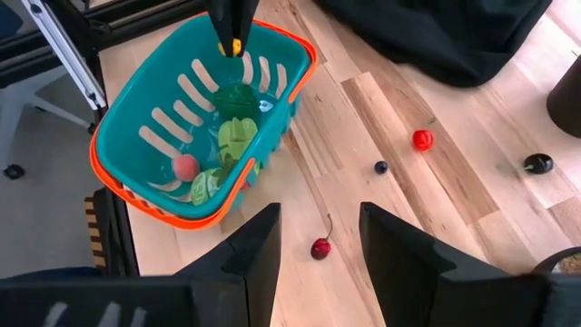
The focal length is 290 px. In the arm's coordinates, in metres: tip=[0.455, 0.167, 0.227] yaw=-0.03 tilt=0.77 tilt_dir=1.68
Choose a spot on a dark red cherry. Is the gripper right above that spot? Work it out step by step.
Dark red cherry: pixel (320, 247)
Spot straight below the gripper: (334, 262)
Offset right in the image ≈ -0.014 m
Offset up in the image ≈ 0.015 m
Image right, in the arm's axes = (cos(yaw), sin(yaw)) = (cos(-0.03), sin(-0.03)) = (1.000, -0.030)
Image up, in the arm's axes = (-sin(yaw), cos(yaw)) = (0.030, 1.000)
Move = offset right × image right + offset up × image up = -0.014 × (1.000, -0.030) + 0.015 × (0.030, 1.000) = (-0.014, 0.015) m
Goal = tip + move = (0.455, 0.167) + (-0.014, 0.015) = (0.441, 0.182) m
Distance to move = √((-0.014)² + 0.015²) = 0.021 m
Lined up (within 0.02 m)? 0.021 ≥ 0.02, so no
